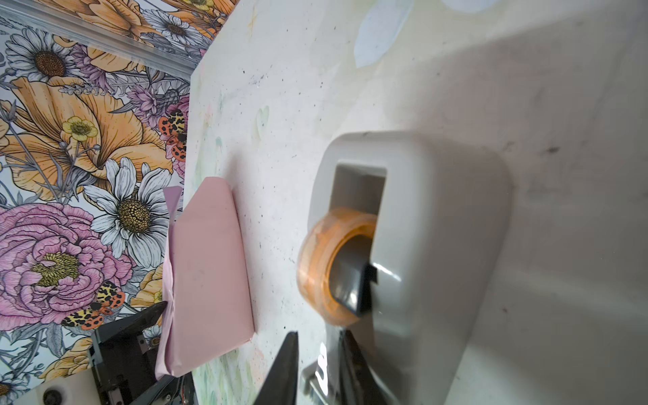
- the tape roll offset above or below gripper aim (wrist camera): up: 5.0 cm
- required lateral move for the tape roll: right
